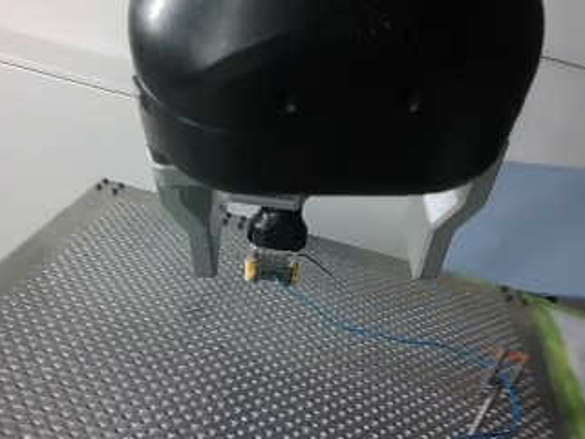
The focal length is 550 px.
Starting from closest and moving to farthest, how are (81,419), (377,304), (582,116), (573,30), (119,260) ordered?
(81,419), (119,260), (377,304), (573,30), (582,116)

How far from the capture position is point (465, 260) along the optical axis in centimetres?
109.7

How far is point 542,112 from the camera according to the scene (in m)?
1.385

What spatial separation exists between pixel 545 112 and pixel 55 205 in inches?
53.40

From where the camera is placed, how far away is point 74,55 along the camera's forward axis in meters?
1.416

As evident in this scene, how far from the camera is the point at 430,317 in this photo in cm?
89.0

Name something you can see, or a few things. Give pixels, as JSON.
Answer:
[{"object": "far-edge post", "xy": [492, 392]}]

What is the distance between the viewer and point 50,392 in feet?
1.921

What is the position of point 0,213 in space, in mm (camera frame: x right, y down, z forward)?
(-886, -19, 1669)

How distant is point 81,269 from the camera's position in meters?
0.788

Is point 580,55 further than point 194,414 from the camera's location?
Yes

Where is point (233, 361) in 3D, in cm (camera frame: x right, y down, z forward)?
(-7.5, 17.9, 69.5)

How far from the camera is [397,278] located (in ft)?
3.197

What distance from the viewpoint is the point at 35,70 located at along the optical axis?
1439mm

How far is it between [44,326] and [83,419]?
157 mm

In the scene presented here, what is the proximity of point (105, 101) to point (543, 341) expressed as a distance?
1.164 metres

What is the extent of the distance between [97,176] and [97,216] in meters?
0.689

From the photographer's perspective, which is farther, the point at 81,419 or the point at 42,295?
the point at 42,295
